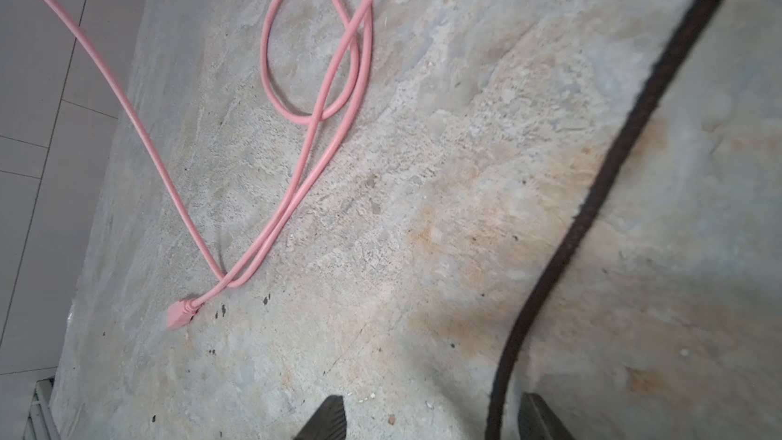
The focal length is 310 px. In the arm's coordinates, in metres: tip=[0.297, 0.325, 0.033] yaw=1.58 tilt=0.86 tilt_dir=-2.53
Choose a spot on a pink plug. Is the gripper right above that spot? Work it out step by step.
Pink plug: at (180, 313)
Spot straight below the gripper: (457, 397)
Gap right in the image ≈ -0.206 m
Gap up in the image ≈ 0.026 m
Image right, in the arm's axes = (cos(yaw), sin(yaw)) = (cos(1.58), sin(1.58)) = (-0.009, 1.000)
Image up, in the arm's axes = (-sin(yaw), cos(yaw)) = (-1.000, -0.009)
Move = gap right × image right + gap up × image up = -0.206 × (-0.009, 1.000) + 0.026 × (-1.000, -0.009) = (-0.024, -0.206) m
New position = tip + move = (0.297, 0.325) + (-0.024, -0.206) = (0.273, 0.119) m
Length of the move = √((-0.024)² + (-0.206)²) = 0.207 m
Lined up (within 0.02 m)? 0.207 ≥ 0.02, so no
